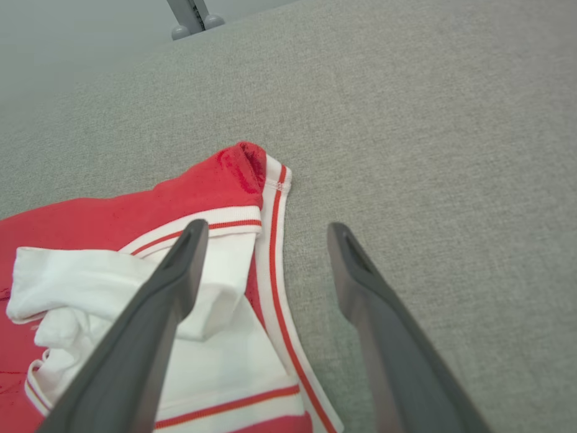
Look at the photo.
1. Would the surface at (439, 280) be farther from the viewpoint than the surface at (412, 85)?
no
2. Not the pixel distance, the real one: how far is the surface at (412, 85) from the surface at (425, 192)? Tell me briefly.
The surface at (425, 192) lies at a distance from the surface at (412, 85) of about 88 millimeters.
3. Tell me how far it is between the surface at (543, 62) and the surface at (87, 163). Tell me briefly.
The distance of the surface at (543, 62) from the surface at (87, 163) is about 353 millimeters.
